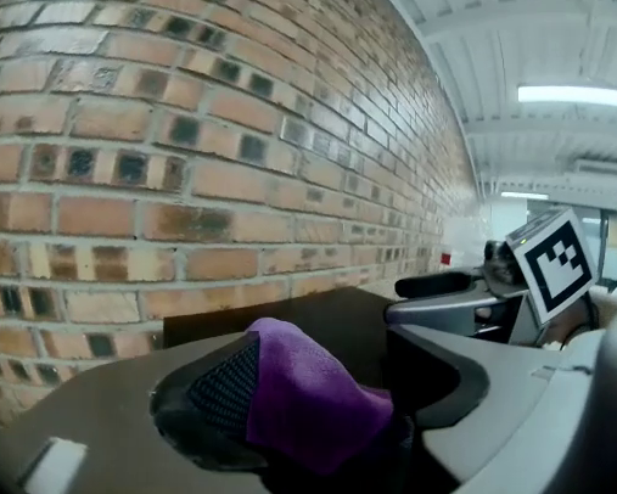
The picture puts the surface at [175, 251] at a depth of 227 millimetres.
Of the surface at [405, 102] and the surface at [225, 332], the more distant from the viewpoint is the surface at [405, 102].
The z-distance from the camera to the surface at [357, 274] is 493 millimetres.
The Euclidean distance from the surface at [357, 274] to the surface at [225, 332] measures 369 millimetres.
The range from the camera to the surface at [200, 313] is 246 millimetres.
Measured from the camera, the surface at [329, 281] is 426 millimetres away.
